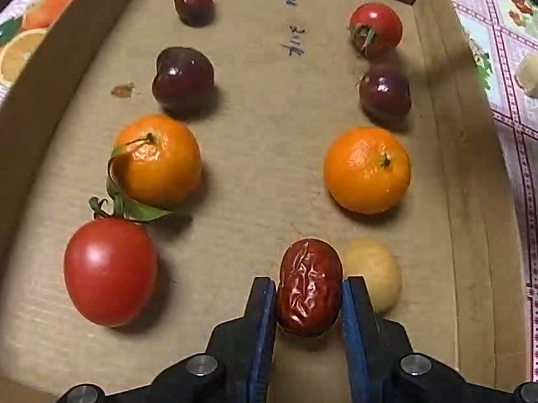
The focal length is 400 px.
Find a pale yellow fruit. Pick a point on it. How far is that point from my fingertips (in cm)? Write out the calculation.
Where the fingertips would meet: pixel (306, 290), depth ≈ 13.1 cm
Pale yellow fruit: pixel (368, 257), depth ≈ 13.8 cm
Ahead = object depth - fingertip depth = 13.8 - 13.1 = 0.7 cm
Right of the fingertips ≈ 2.2 cm
Down from the fingertips ≈ -1.0 cm
Total distance = √(ahead² + right² + down²) = √(0.7² + 2.2² + (-1.0)²) = 2.5 cm
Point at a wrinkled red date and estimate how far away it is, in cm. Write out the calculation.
Pixel: (311, 265)
Edges: (303, 336), (317, 239)
Span in the image = √((317 - 303)² + (336 - 239)²) = 98 px
Real span ≈ 3.1 cm
Depth = focal length × real span / span in the image = 400 × 3.1 / 98 = 12.7 cm
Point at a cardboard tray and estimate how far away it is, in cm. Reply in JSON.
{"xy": [2, 329], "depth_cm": 10.8}
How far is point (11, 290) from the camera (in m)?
0.116
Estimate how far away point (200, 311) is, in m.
0.135
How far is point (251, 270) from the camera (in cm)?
14.8
